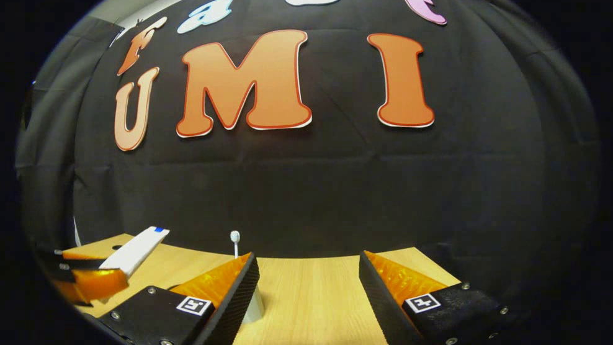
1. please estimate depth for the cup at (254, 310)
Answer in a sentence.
Looking through the camera, the cup at (254, 310) is about 235 millimetres away.
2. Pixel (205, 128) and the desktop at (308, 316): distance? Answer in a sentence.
distance from pixel (205, 128) to the desktop at (308, 316) is roughly 505 millimetres
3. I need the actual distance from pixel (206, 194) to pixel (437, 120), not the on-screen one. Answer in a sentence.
The actual distance between pixel (206, 194) and pixel (437, 120) is close to 624 millimetres.
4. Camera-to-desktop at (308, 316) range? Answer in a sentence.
The z-distance from the camera to the desktop at (308, 316) is 261 millimetres.
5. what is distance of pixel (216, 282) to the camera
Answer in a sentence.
The range from the camera to pixel (216, 282) is 94 millimetres.
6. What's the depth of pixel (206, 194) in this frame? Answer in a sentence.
The photo places pixel (206, 194) at a depth of 460 millimetres.
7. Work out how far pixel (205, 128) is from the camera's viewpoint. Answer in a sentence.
In camera coordinates, pixel (205, 128) has a depth of 424 millimetres.
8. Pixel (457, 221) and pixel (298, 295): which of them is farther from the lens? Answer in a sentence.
Of pixel (457, 221) and pixel (298, 295), the one with the larger depth is pixel (457, 221).
